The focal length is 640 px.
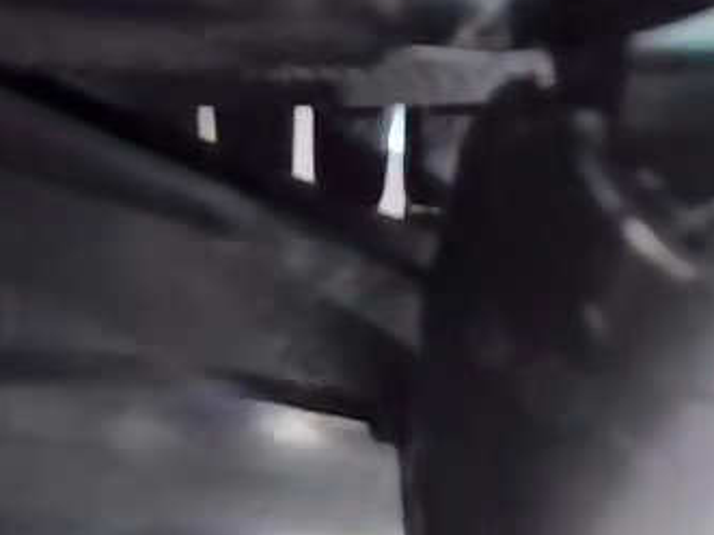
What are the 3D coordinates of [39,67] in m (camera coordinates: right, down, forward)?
(-0.035, -0.022, 0.069)

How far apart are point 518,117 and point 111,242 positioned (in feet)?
0.187

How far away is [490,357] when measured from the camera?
70mm

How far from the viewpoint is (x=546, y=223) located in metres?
0.059

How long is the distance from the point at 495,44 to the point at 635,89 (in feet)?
0.043

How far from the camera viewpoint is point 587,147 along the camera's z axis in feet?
0.184

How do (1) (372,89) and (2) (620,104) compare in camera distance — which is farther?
(1) (372,89)

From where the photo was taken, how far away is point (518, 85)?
64 millimetres

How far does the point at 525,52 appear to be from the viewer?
62 millimetres

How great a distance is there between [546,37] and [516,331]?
2.8 centimetres

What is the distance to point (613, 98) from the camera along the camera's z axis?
0.185 feet

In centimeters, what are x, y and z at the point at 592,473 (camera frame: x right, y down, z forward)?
(2.2, 1.9, 6.3)

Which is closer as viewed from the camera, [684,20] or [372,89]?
[684,20]

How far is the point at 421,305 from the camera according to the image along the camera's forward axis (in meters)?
0.084

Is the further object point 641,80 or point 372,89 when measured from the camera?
point 372,89

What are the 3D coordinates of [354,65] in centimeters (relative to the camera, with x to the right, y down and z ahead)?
(0.0, -2.1, 6.8)

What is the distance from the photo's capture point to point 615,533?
0.066 m

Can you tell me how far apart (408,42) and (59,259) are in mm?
59

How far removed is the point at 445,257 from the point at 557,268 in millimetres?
18

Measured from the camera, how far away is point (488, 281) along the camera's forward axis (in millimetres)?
68

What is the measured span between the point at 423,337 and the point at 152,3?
0.049m
